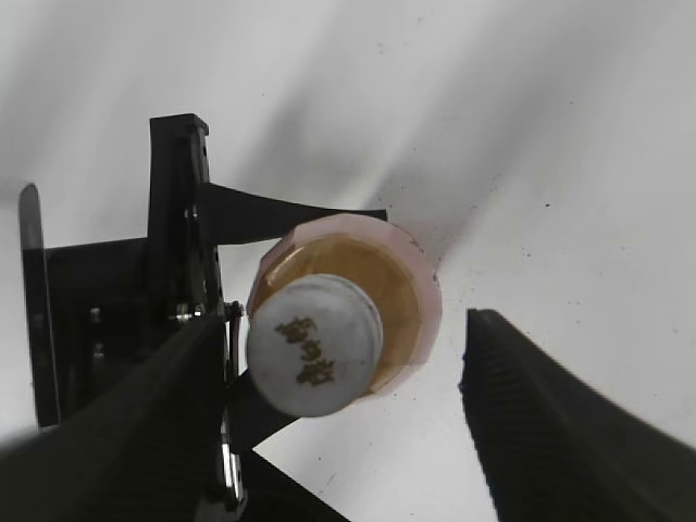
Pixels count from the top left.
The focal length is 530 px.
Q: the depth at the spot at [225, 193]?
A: 198 millimeters
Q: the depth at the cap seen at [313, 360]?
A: 111 millimeters
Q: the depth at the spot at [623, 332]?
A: 304 millimeters
